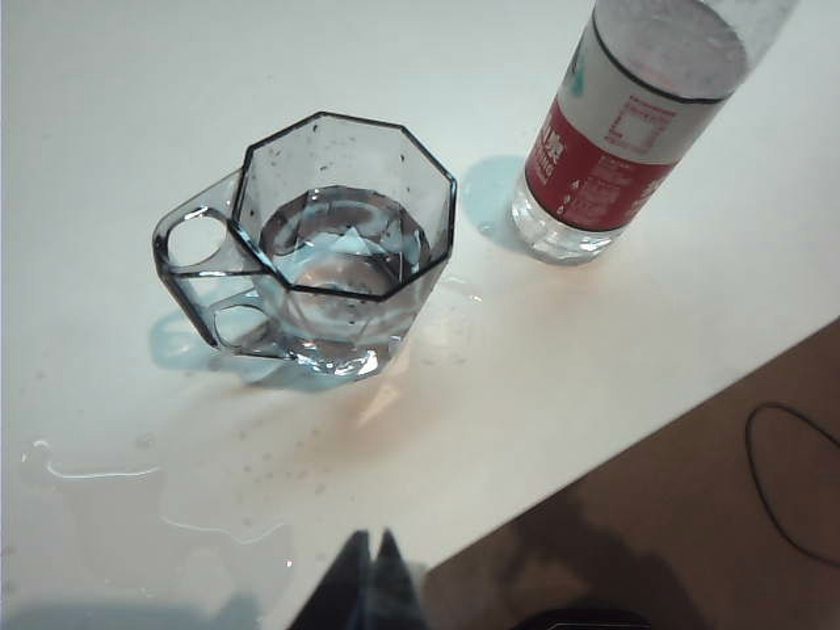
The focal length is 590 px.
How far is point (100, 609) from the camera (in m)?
0.23
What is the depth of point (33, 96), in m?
0.33
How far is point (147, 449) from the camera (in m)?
0.26
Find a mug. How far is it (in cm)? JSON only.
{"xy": [335, 250], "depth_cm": 30.5}
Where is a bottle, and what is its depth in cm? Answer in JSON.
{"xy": [617, 131], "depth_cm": 24.6}
